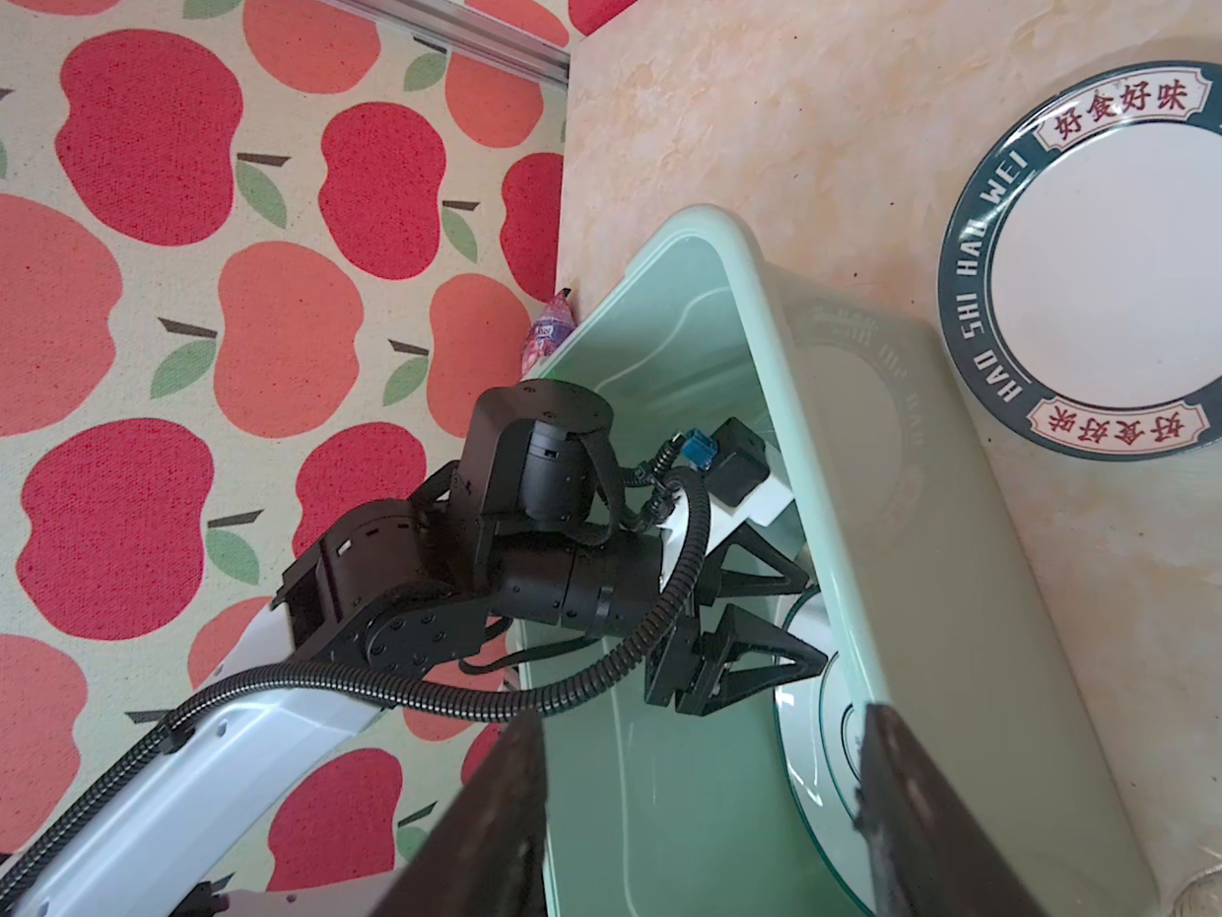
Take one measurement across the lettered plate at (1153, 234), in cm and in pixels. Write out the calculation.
Actual span ≈ 18.2 cm
Opposite edges: (1103, 74), (1194, 445)
Apparent span = √((1194 − 1103)² + (445 − 74)²) = 382 px
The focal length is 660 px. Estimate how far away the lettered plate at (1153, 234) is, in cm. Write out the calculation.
Depth = focal length × actual span / apparent span = 660 × 18.2 / 382 = 31.4 cm
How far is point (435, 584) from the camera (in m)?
0.309
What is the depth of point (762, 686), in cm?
36.6
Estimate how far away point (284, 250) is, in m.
0.690
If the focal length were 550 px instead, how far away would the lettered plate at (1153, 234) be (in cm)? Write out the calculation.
Depth = focal length × actual span / apparent span = 550 × 18.2 / 382 = 26.2 cm
